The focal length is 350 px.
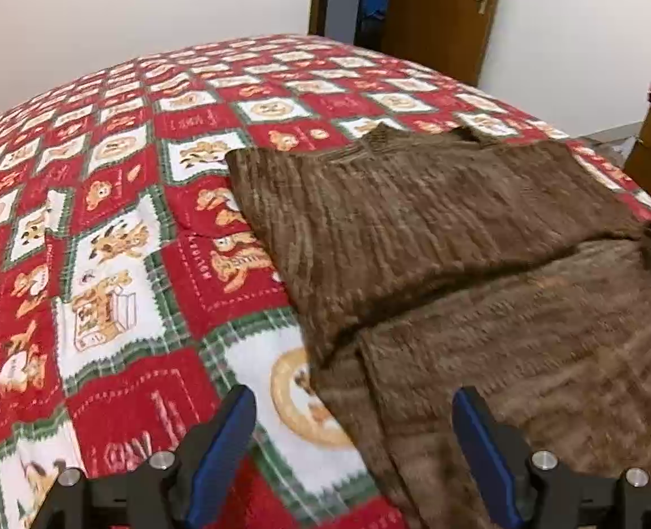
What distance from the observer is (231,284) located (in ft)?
0.61

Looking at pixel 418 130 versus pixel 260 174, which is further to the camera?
pixel 418 130

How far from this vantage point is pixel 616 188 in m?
0.37

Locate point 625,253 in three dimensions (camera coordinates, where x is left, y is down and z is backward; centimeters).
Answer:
(-28.6, -2.0, -24.1)

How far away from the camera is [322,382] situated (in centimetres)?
14.5

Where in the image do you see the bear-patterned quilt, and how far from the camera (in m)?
(79, 256), 0.208 m

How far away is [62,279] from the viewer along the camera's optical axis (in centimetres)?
19.2

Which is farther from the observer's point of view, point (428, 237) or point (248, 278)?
point (428, 237)

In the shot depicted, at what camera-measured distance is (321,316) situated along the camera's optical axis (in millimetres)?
167

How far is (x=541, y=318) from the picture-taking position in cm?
18.0

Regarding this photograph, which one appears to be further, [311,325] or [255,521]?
[311,325]

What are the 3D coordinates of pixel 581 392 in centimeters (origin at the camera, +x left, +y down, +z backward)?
(-14.1, 6.7, -14.2)

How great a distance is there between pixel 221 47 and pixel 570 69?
1.81 meters

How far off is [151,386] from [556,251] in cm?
28.1

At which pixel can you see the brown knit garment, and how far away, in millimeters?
[475, 268], 199 millimeters

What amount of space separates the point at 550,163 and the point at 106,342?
0.46 m

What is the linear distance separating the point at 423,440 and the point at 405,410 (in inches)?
0.62

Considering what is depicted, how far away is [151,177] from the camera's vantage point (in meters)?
0.27

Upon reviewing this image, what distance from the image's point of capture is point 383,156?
307 millimetres
